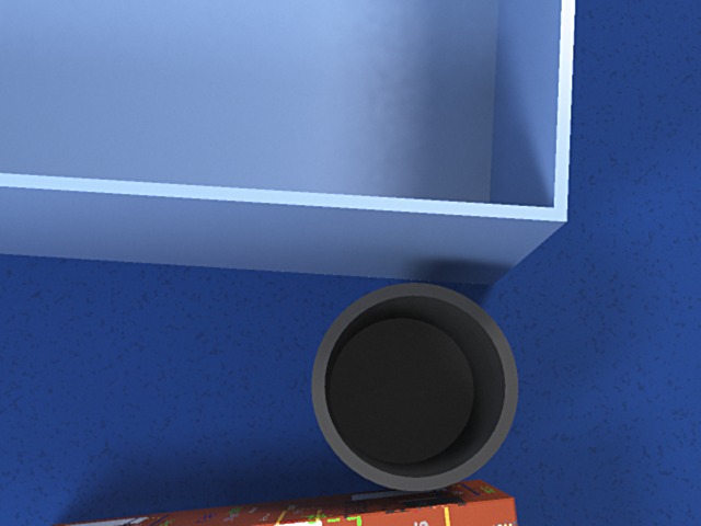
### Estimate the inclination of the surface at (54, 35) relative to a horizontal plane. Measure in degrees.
0 degrees

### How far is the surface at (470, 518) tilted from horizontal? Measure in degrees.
0 degrees

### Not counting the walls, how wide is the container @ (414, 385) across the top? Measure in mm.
67 mm

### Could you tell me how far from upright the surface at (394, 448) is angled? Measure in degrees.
90 degrees

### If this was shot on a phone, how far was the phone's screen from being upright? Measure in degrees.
82 degrees

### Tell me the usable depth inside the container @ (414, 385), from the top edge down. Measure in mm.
99 mm

